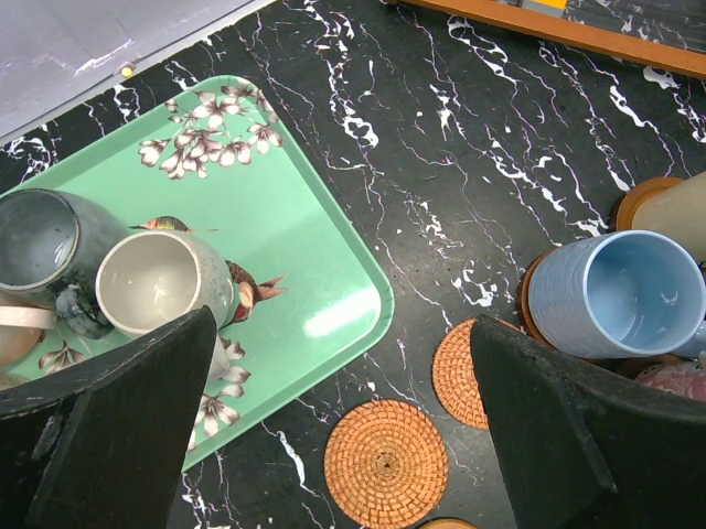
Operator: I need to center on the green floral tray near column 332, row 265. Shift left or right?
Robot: Left.
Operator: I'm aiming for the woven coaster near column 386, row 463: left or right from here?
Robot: Right.
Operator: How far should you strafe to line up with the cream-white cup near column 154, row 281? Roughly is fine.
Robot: Left 17 cm.
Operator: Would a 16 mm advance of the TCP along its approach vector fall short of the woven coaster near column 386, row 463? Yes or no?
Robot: Yes.
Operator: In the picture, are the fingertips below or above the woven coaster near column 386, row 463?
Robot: Above.
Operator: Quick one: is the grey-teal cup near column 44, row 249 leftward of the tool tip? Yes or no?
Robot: Yes.
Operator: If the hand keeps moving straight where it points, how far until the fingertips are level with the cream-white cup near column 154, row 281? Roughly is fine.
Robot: ~16 cm.
